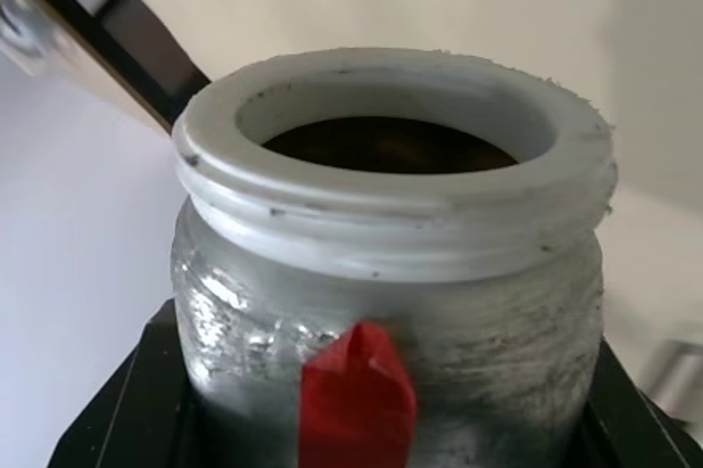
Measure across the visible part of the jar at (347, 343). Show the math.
Actual span ~ 4.3 cm
Opposite edges: (182, 343), (598, 343)
Apparent span = 598 - 182 = 416 px
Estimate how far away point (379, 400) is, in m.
0.055
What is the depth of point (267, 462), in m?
0.064
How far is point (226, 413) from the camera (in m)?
0.064
